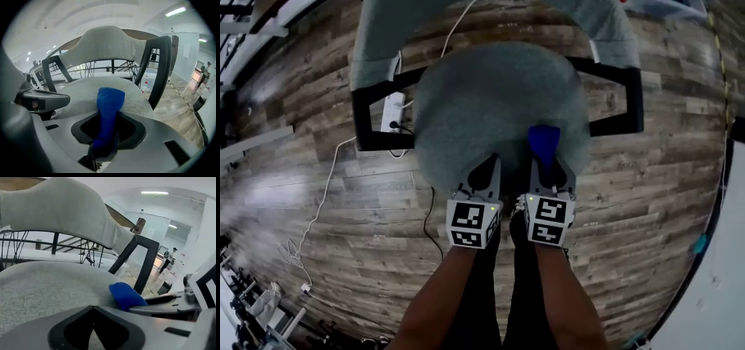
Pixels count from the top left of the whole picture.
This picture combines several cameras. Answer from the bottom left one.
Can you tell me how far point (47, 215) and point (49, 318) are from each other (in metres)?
0.338

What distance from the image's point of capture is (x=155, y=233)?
3.260m

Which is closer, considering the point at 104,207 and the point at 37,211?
the point at 37,211

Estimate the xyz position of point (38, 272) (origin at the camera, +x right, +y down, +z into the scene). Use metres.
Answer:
(-0.177, 0.021, 0.154)

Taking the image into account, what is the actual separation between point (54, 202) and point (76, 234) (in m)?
0.171

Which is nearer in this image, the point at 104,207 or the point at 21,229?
the point at 21,229

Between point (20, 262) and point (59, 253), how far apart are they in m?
0.549

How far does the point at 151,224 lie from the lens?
3.317 metres

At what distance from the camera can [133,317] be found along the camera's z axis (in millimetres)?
74

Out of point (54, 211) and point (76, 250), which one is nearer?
point (54, 211)

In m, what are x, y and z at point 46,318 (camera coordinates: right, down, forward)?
(-0.060, 0.057, 0.054)

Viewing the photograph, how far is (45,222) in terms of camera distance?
22.5cm

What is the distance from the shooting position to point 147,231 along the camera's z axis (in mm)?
3470

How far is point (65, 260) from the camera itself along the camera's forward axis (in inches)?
38.82

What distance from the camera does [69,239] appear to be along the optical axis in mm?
2266

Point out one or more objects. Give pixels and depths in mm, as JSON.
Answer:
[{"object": "cloth", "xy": [126, 296], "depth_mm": 157}, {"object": "seat", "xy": [37, 292], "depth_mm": 106}]

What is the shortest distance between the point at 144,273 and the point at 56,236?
103.5cm

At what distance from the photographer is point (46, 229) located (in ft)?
0.795
